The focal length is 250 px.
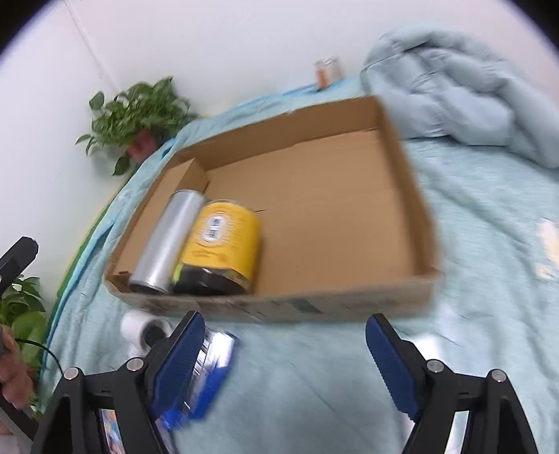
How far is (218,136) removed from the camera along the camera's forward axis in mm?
462

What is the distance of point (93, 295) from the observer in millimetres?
413

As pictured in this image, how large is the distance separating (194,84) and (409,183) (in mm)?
880

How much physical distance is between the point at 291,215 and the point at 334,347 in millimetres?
192

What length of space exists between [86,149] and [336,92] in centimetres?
91.3

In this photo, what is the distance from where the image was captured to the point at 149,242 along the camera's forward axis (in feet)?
0.967

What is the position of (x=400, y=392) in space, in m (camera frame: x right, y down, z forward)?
(0.042, 0.057, 0.063)

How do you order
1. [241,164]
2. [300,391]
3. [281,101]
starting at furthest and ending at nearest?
[281,101], [241,164], [300,391]

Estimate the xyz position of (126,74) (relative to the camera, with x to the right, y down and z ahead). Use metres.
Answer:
(-0.629, -0.643, 0.718)

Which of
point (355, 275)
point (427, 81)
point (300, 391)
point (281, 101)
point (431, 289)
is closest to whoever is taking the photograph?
point (431, 289)

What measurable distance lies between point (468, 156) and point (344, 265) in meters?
0.285

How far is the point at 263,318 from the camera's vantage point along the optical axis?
24.3cm

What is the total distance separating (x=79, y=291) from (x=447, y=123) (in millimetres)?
804

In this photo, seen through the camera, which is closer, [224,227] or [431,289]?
[431,289]

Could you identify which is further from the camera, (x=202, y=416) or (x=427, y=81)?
(x=427, y=81)

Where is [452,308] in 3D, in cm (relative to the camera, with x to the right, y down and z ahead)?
(17.1, 7.7, 18.7)

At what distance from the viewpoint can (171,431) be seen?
0.196 metres

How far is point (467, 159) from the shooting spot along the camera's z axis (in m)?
0.295

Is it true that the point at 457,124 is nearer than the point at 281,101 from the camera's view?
Yes

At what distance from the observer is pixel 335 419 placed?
0.546ft

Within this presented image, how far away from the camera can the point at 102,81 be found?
69.2 centimetres

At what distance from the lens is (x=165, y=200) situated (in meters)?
0.387

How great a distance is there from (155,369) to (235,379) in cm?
20.1
